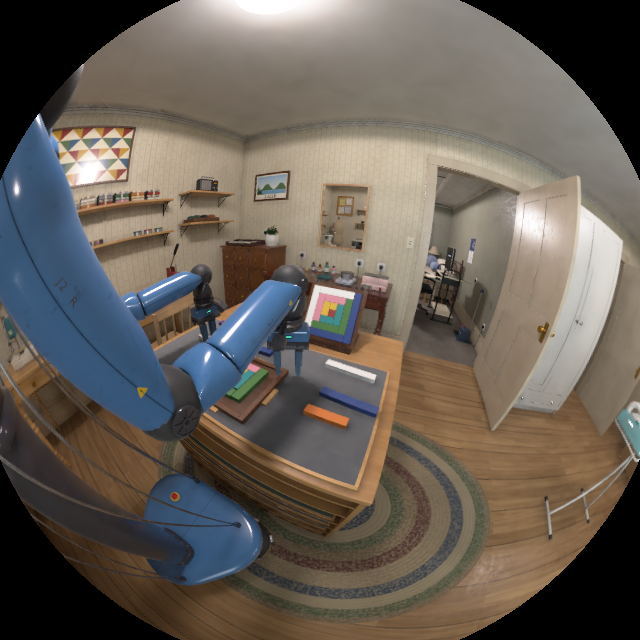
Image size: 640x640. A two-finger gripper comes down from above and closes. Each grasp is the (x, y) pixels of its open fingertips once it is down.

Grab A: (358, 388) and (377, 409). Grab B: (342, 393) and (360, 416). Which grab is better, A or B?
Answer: B

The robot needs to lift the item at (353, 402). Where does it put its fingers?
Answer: [[352, 416], [363, 397]]

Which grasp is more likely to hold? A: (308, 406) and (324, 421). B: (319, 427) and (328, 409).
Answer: B

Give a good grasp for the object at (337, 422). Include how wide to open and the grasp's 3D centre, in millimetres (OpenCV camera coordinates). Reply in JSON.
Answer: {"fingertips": [[315, 426], [335, 411]], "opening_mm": 67, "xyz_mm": [14, 226, 447]}

